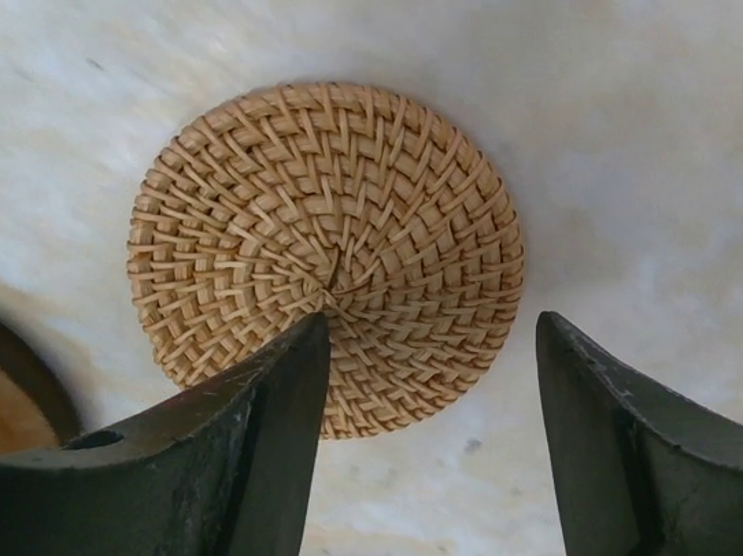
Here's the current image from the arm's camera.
- Sideways move to line up with the woven coaster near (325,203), please. (in inches)
= 1.0 left
- What is the remaining forward travel for the fingers to reach the woven coaster (inches)? Leave out the unit.
= 0.6
